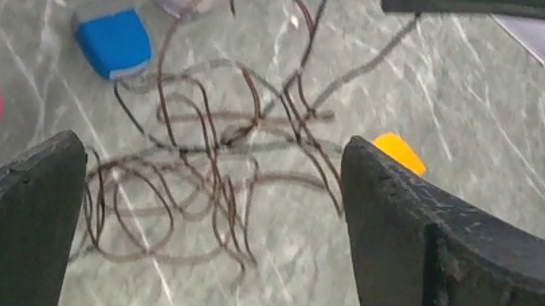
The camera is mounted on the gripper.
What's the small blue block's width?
~1.8 inches
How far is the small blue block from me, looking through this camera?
~15.8 inches
